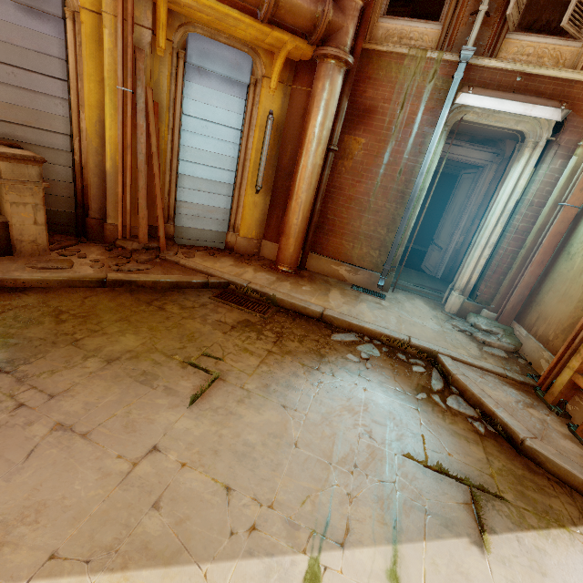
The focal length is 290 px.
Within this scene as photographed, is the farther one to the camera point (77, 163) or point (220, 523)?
point (77, 163)

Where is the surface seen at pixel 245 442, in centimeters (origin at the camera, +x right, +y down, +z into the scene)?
(-42, 137, 266)

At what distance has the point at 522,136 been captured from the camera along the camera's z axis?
6.49m

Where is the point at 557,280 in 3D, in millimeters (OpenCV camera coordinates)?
(4661, -200, 5117)

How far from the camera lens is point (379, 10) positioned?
5.45 meters

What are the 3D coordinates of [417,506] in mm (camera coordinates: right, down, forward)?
(1068, 1823, 2467)

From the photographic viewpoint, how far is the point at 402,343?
4805mm

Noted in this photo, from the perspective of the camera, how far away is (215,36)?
524 centimetres

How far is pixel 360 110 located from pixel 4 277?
649cm

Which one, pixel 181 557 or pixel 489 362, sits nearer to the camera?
pixel 181 557

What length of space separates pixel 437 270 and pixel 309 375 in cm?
666

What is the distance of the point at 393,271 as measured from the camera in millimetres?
6730

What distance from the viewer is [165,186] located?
599 cm

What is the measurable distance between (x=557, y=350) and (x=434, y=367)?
2051 mm

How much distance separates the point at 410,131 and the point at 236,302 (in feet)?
15.2

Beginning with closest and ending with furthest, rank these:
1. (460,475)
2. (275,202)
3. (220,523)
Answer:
(220,523), (460,475), (275,202)

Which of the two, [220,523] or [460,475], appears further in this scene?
[460,475]

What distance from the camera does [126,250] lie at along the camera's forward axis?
18.3 feet

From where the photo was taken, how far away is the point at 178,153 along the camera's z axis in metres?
5.89

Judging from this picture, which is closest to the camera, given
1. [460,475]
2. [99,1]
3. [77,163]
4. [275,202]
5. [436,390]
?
[460,475]

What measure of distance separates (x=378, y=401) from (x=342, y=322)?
168 cm

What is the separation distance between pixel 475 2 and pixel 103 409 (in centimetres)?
788

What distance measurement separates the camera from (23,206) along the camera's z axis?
14.3 ft
